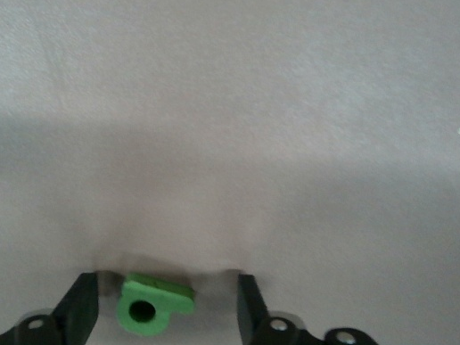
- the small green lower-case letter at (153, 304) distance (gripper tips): 0.7 in.
